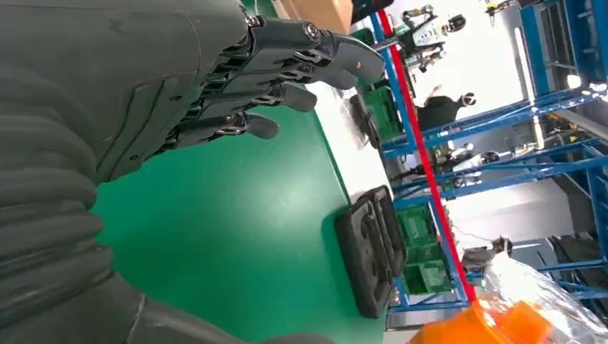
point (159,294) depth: 28.7 cm
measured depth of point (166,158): 34.2 cm
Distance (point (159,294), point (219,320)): 8.4 cm
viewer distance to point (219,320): 34.0 cm
